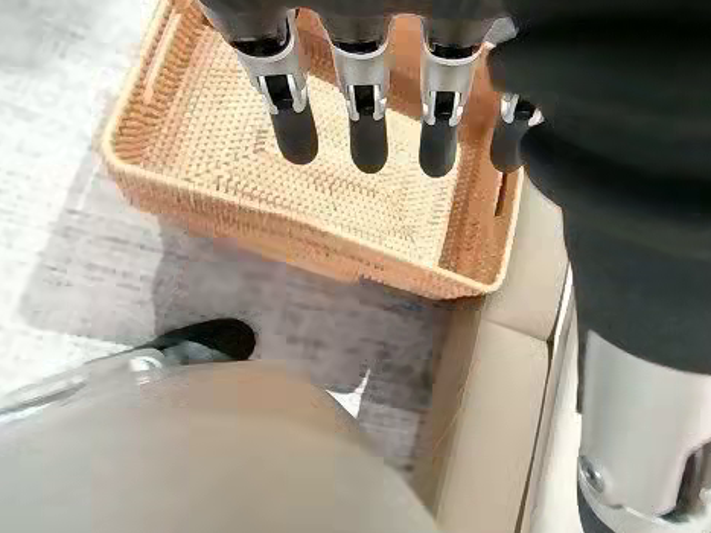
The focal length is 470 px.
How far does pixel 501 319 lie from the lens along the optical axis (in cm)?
48.9

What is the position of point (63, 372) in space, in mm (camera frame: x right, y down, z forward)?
(-323, 118, 566)

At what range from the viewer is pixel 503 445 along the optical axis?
0.455 meters

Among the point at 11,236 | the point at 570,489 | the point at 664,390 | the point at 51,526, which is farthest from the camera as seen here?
the point at 11,236

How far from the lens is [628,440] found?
72mm

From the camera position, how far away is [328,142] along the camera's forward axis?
1.904 ft

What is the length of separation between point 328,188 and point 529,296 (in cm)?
26.1

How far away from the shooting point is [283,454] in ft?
0.563

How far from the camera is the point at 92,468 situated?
0.159m

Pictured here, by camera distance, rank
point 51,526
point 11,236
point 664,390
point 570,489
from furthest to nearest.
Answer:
point 11,236 > point 570,489 > point 51,526 > point 664,390

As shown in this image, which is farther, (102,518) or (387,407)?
(387,407)

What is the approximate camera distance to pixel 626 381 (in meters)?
0.068

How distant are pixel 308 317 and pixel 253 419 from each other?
1.634 feet

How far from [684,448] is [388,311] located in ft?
2.052

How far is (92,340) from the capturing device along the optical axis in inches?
22.88

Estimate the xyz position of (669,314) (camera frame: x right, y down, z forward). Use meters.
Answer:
(0.041, 0.006, 0.059)

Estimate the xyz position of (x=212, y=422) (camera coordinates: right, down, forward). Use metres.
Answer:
(-0.045, 0.050, 0.159)

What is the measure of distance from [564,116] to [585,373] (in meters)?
0.042

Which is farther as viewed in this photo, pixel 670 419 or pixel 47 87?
pixel 47 87

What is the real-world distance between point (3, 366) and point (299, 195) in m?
0.367

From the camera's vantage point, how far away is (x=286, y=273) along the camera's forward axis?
65.8cm

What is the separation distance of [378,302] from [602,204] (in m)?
0.634

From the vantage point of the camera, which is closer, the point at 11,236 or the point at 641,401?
the point at 641,401
